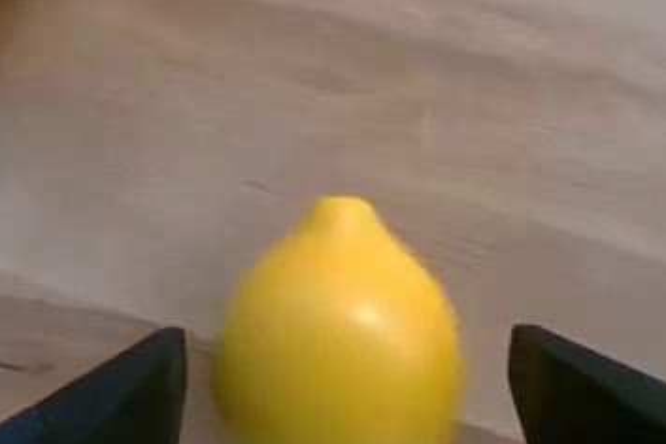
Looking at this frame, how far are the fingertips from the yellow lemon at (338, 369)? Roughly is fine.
approximately 1 cm
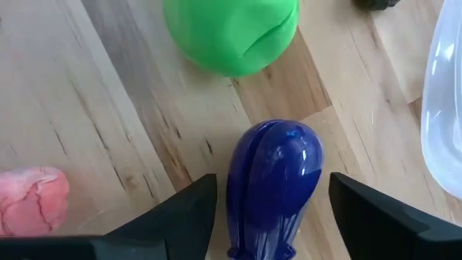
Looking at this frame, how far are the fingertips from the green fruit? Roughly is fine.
approximately 6 cm
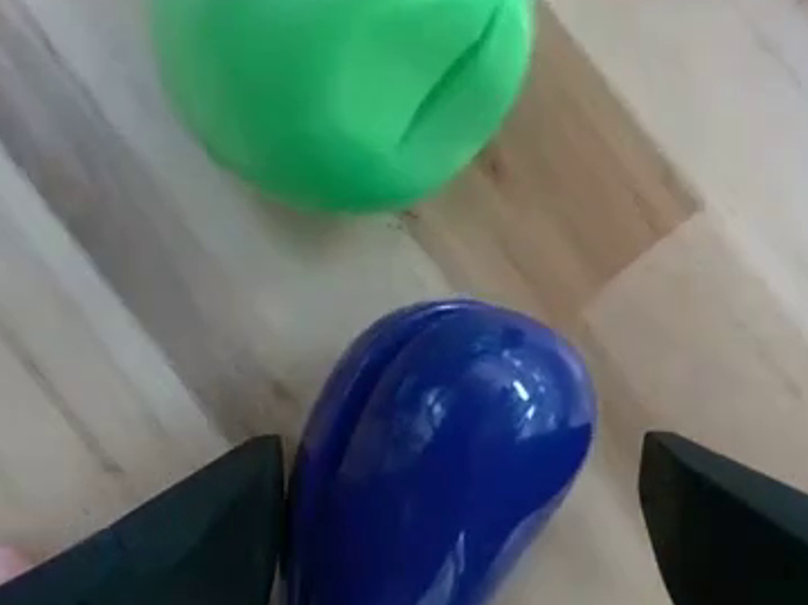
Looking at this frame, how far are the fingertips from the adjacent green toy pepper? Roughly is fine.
approximately 6 cm
